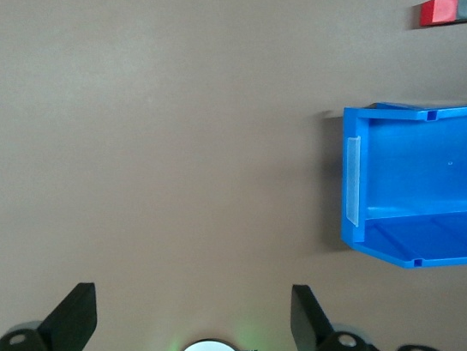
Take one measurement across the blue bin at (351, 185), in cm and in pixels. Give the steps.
Actual span ~ 23.9 cm
Edges: (414, 106), (414, 267)
Span in pixels = 267 - 106 = 161 px
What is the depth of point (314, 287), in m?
0.666
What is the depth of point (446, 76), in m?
0.546
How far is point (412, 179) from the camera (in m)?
0.598
